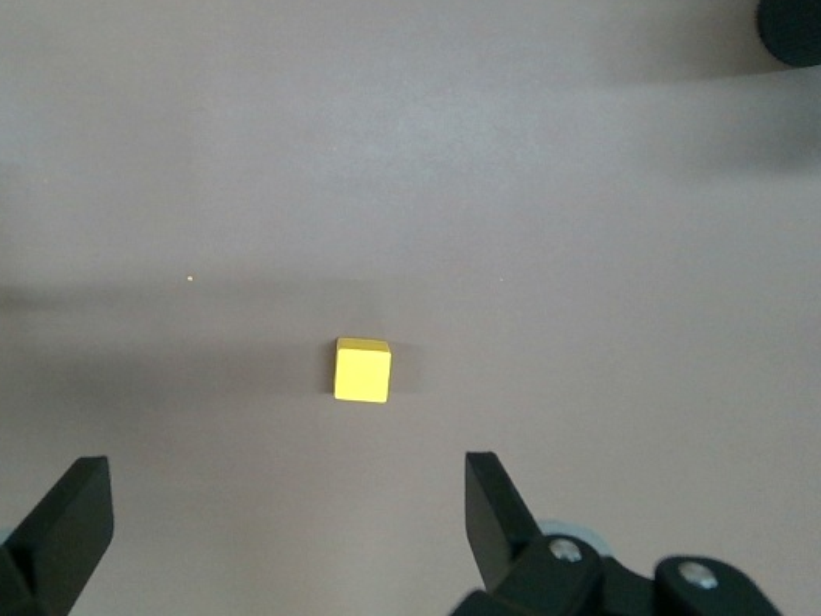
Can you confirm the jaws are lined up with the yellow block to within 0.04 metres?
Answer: no
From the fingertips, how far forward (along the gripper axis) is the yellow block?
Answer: 0.383 metres
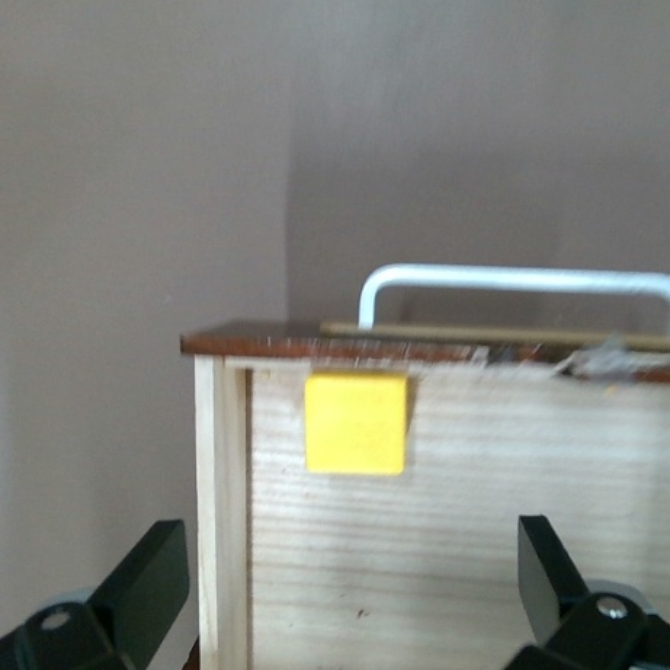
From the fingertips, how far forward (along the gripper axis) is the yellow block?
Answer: 0.114 metres
